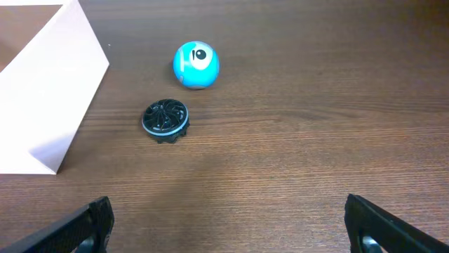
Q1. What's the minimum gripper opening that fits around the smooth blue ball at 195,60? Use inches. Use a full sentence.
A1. The smooth blue ball at 195,60 has a width of 2.2 inches.

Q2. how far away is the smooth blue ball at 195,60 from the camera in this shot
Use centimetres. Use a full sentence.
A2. In this image, the depth of the smooth blue ball at 195,60 is roughly 27.2 centimetres.

